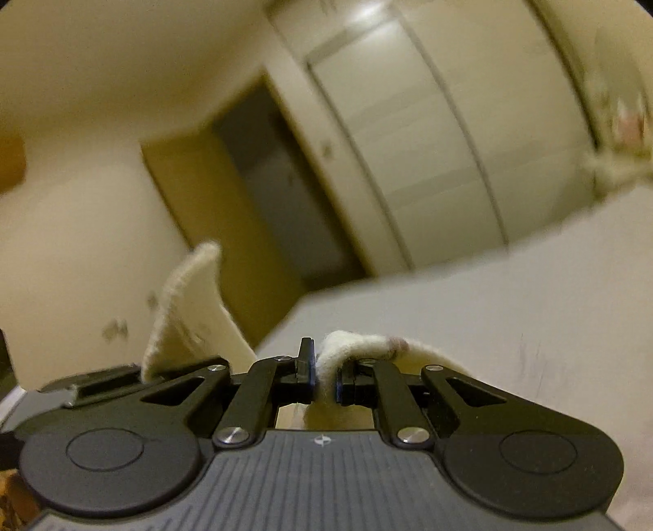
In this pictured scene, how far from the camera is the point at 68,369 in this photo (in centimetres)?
124.7

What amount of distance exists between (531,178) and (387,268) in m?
1.286

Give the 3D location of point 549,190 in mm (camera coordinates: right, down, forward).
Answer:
(1424, -566, 1428)

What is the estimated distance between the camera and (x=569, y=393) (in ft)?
1.345

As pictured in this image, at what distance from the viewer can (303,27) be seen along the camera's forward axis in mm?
1582

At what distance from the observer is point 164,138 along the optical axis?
76.02 inches

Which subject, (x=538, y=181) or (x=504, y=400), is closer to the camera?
(x=504, y=400)

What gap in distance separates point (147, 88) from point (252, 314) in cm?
206.6

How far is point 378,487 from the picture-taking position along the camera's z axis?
43 millimetres

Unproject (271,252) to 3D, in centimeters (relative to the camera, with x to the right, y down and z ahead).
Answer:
(-40.1, -22.9, 242.6)

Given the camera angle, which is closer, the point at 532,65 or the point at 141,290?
the point at 532,65

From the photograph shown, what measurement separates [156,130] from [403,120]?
1844 mm

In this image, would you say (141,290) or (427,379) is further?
(141,290)

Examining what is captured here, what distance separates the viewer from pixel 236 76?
6.536 feet

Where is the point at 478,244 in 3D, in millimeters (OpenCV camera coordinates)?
(1083, -250, 1868)

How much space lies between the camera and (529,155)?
139.8cm

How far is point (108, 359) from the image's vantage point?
147.3 centimetres

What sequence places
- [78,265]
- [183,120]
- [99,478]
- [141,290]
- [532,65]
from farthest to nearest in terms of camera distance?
[183,120], [141,290], [78,265], [532,65], [99,478]

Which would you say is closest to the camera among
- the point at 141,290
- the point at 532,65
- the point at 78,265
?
the point at 532,65

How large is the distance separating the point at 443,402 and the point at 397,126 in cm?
200.2

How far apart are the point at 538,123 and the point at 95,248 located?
9.262 ft

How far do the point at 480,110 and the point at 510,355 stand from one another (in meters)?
1.531

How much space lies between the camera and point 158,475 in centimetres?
4.1
